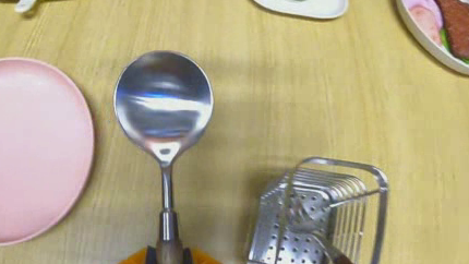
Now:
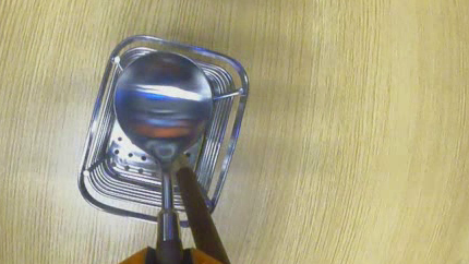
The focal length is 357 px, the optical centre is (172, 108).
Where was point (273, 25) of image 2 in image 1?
[365, 139]
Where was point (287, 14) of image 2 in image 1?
[373, 129]
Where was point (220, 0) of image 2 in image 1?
[323, 123]
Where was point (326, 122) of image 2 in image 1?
[414, 210]
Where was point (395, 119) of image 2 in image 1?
[461, 197]
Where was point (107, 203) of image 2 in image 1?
out of view
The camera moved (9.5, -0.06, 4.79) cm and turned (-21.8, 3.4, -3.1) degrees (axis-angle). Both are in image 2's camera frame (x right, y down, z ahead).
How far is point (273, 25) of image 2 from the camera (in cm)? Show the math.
In image 1: (365, 139)
Lens distortion: too large to triangulate
Estimated depth ≈ 28.4 cm
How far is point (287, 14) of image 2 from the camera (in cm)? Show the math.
In image 1: (373, 129)
Lens distortion: too large to triangulate
Estimated depth ≈ 28.4 cm
